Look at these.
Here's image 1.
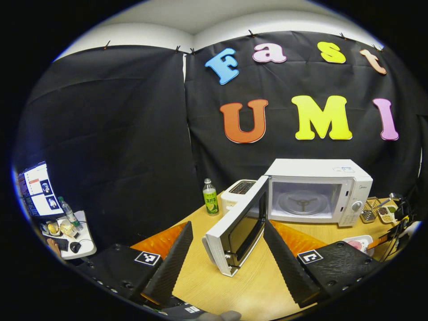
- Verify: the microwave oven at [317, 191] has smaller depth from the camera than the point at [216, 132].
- Yes
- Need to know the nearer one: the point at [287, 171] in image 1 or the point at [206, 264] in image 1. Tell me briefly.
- The point at [206, 264] in image 1 is closer.
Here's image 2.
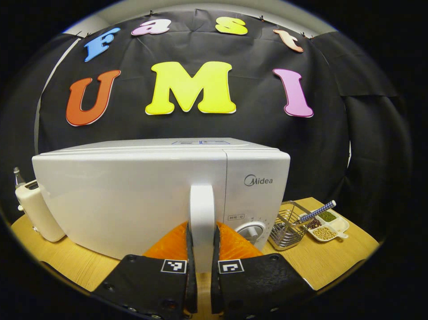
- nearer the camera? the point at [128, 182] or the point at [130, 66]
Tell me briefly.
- The point at [128, 182] is nearer the lens.
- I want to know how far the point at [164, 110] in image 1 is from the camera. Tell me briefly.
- Its depth is about 84.7 centimeters.
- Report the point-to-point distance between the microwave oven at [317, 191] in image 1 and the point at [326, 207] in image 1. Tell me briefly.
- Around 12.2 centimeters, point to point.
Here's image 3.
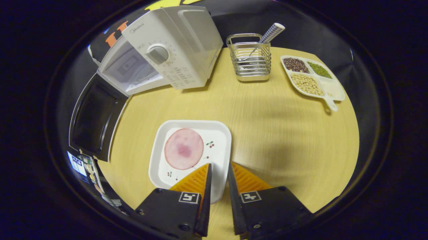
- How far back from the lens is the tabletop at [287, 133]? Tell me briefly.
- It's 13.8 centimeters away.
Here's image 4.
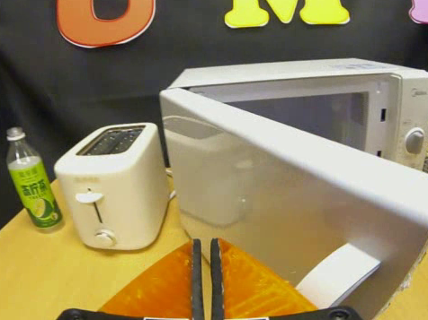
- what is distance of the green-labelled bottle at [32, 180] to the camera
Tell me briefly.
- Approximately 38.2 centimeters.
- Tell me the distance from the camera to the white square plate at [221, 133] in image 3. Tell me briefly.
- The depth is 16.9 centimeters.
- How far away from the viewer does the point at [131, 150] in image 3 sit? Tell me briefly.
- Somewhere near 22.3 centimeters.
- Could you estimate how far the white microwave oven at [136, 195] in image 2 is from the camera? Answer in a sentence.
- The white microwave oven at [136, 195] in image 2 sits about 11.9 centimeters away.
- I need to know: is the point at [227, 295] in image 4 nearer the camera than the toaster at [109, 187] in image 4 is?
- Yes
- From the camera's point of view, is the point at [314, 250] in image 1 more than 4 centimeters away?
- Yes
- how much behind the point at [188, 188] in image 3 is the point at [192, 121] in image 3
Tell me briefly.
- Looks like 9.5 centimeters.
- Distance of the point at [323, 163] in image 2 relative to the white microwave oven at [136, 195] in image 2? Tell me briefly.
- About 76.8 centimeters.
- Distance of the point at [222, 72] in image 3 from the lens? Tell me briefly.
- Estimated at 24.1 centimeters.
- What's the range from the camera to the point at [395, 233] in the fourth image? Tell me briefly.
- About 9.7 centimeters from the camera.
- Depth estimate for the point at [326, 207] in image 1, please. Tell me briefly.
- About 42.3 centimeters.
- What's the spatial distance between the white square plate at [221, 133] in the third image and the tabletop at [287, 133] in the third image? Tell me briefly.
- Just about 10.7 centimeters.
